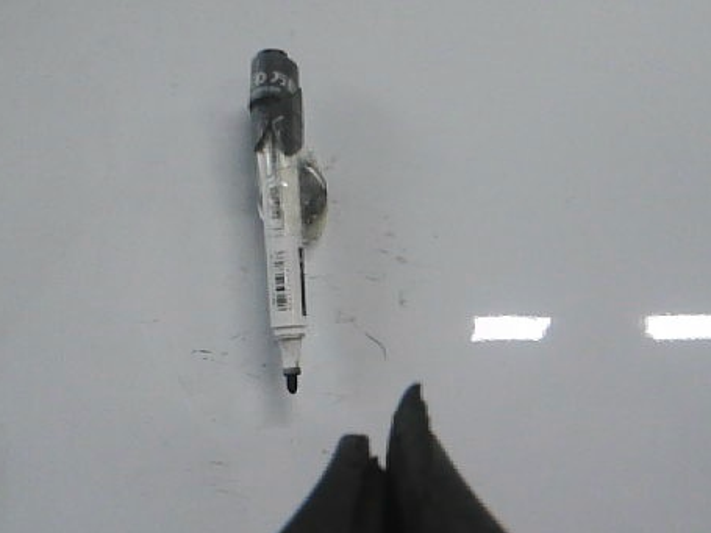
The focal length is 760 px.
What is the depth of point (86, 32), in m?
0.34
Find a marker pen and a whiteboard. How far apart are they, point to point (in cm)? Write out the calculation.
Marker pen: at (282, 239), depth ≈ 30.3 cm
Whiteboard: at (672, 161), depth ≈ 32.4 cm
Difference across the image ≈ 16.5 cm
Depth difference = 32.4 - 30.3 = 2.1 cm
Total distance = √(difference across the image² + depth difference²) = √(16.5² + 2.1²) = 16.6 cm
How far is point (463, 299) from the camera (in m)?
0.32
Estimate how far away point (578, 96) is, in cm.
32.8
